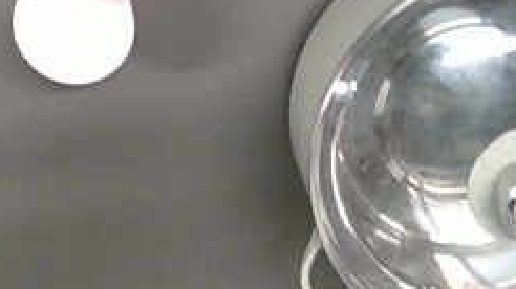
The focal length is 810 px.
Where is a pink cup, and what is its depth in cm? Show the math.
Position in the image: (72, 26)
Edge pixels: (11, 26), (135, 26)
Size in the image = 135 − 11 = 124 px
Physical size ≈ 7.9 cm
Depth = focal length × physical size / size in the image = 810 × 7.9 / 124 = 51.6 cm
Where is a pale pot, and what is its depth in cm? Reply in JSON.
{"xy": [340, 59], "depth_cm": 46.9}
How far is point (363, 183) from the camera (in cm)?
53.4
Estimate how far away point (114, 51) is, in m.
0.519
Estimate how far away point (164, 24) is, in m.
0.594
